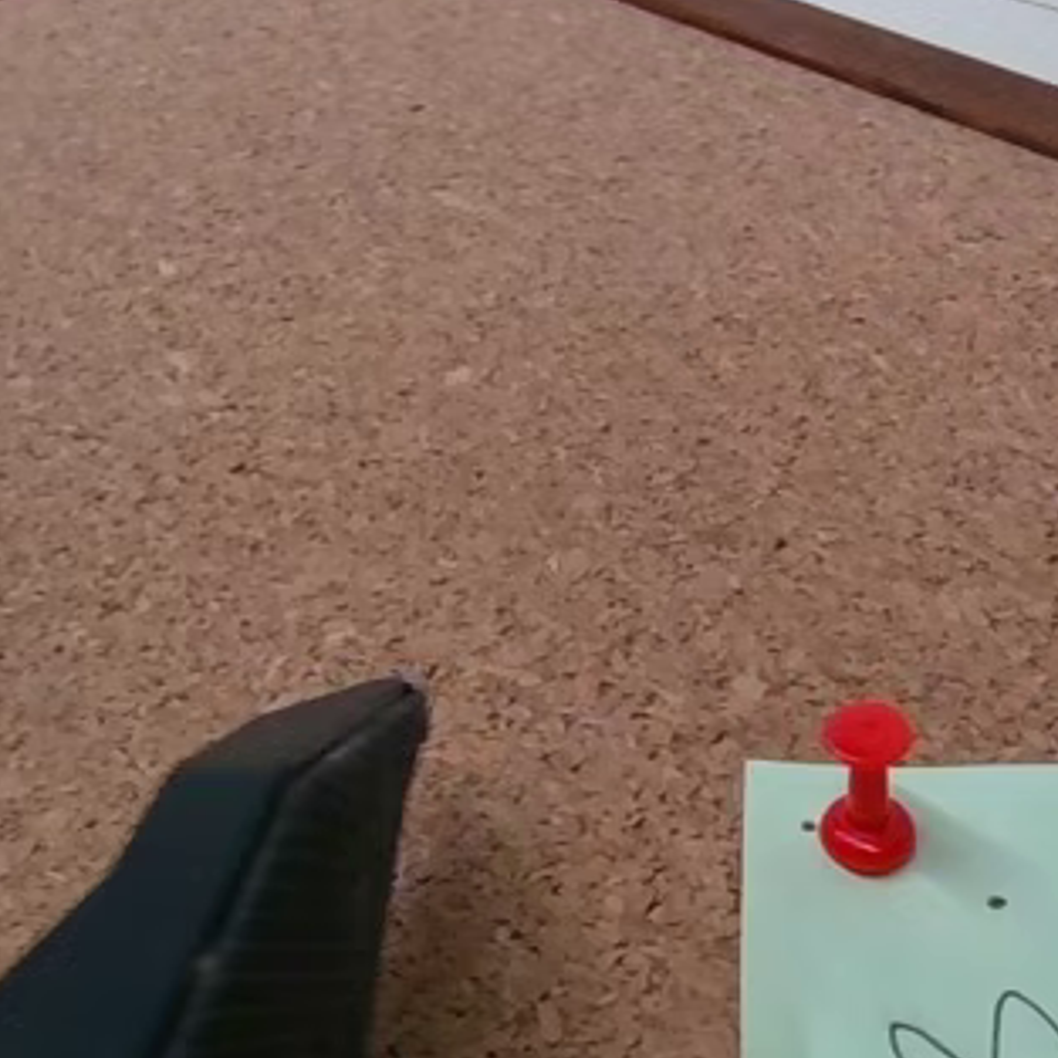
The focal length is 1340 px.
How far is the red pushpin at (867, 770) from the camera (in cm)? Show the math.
True size ≈ 1.4 cm
Edge pixels: (867, 701), (867, 873)
Size in pixels = 873 - 701 = 172 px
Depth = focal length * true size / size in pixels = 1340 * 1.4 / 172 = 10.9 cm
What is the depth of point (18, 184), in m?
0.198
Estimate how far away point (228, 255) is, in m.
0.180
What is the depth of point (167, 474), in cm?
14.4
